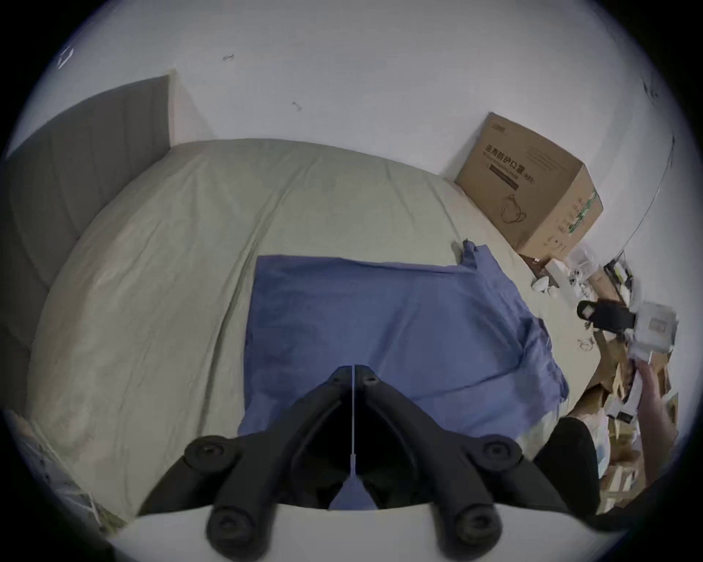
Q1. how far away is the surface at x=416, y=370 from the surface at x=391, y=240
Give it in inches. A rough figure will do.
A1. 11in

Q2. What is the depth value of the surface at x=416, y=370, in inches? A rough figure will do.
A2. 10in

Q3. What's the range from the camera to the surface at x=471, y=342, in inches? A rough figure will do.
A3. 13in

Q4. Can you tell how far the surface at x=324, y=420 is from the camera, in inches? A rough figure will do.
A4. 3in

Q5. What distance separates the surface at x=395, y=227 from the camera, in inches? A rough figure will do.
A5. 19in

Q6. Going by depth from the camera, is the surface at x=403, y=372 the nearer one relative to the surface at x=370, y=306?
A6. yes

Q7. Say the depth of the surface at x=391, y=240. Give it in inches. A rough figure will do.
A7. 18in

